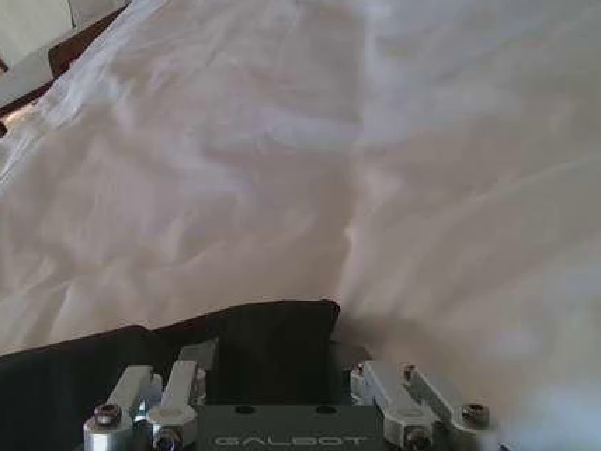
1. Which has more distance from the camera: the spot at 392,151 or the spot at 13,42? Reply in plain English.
The spot at 13,42 is deeper.
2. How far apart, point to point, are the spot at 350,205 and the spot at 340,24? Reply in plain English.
~225 mm
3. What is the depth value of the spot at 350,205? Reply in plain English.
291 mm.
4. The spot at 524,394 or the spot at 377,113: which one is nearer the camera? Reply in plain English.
It's the spot at 524,394.
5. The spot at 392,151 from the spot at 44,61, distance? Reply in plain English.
Looks like 3456 mm.
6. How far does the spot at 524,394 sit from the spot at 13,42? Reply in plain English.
Looks like 4568 mm.
